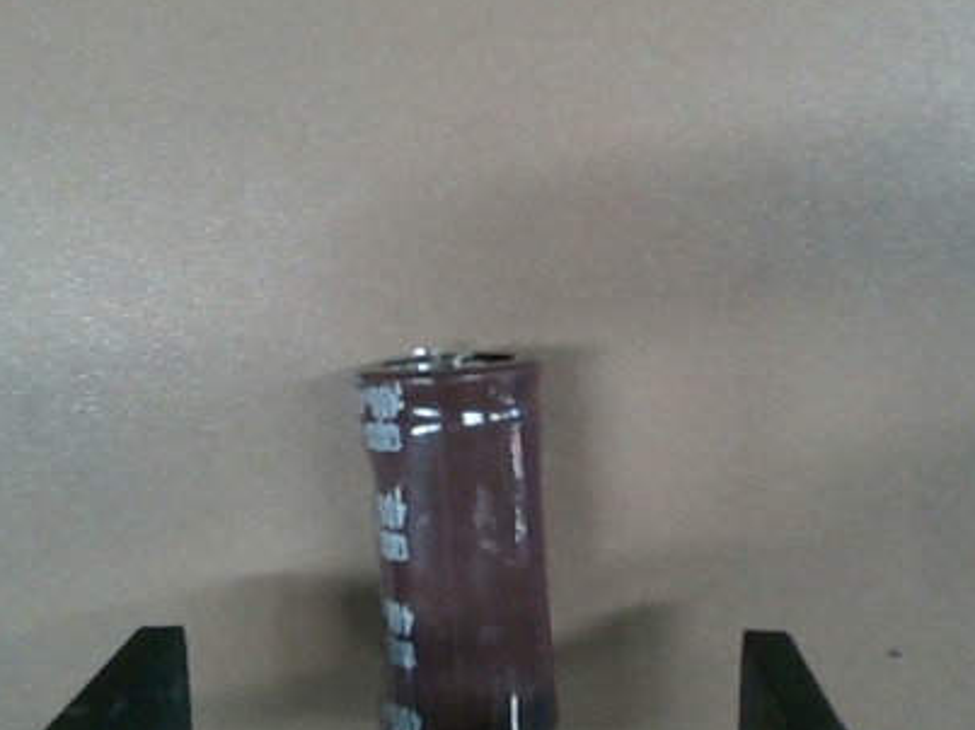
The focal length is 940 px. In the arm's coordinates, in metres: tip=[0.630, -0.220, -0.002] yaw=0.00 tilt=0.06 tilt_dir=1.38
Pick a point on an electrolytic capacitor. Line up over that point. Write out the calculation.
Electrolytic capacitor: pixel (456, 564)
Going straight down, the gripper lands at: (464, 681)
Offset right in the image ≈ 0.001 m
Offset up in the image ≈ 0.028 m
Image right, in the arm's axes = (cos(yaw), sin(yaw)) = (cos(0.00), sin(0.00)) = (1.000, 0.000)
Image up, in the arm's axes = (-sin(yaw), cos(yaw)) = (0.000, 1.000)
Move = offset right * image right + offset up * image up = 0.001 * (1.000, 0.000) + 0.028 * (0.000, 1.000) = (0.001, 0.028) m
New position = tip + move = (0.630, -0.220) + (0.001, 0.028) = (0.631, -0.192) m
Distance to move = sqrt(0.001^2 + 0.028^2) = 0.028 m
Lined up already (within 0.02 m)? 0.028 >= 0.02, so no
